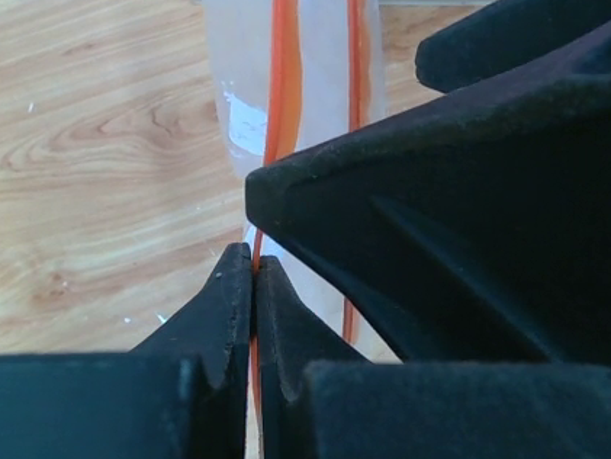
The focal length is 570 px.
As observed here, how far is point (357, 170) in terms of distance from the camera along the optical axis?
0.09m

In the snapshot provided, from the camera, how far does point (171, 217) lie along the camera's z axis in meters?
0.39

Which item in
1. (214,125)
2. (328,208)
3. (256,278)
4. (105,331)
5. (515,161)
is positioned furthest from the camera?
(214,125)

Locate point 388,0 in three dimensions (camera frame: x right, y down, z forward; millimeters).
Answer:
(60, -167, 411)

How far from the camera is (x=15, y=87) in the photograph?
40.4cm

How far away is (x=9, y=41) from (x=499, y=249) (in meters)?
0.44

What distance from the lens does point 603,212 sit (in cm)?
6.7

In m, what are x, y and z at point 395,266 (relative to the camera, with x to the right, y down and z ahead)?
(0.015, 0.006, 0.095)

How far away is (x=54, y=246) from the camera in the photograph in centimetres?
38.4

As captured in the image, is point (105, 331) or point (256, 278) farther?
point (105, 331)

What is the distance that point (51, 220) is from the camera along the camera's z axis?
38.7 centimetres

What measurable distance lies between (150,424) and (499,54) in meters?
0.14

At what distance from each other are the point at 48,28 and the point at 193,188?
175 mm

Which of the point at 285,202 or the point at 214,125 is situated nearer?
the point at 285,202

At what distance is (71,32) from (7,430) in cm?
44.4

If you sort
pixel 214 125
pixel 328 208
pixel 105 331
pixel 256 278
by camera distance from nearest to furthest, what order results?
pixel 328 208, pixel 256 278, pixel 105 331, pixel 214 125

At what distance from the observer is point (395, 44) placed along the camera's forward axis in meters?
0.41

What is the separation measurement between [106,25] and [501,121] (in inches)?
16.32

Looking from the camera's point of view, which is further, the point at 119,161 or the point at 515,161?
the point at 119,161

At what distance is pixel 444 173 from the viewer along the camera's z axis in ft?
0.26

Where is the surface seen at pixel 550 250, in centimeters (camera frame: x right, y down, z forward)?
(3.1, 0.3, 7.5)

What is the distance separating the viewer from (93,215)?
1.275 ft

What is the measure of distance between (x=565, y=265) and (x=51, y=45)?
0.43 m
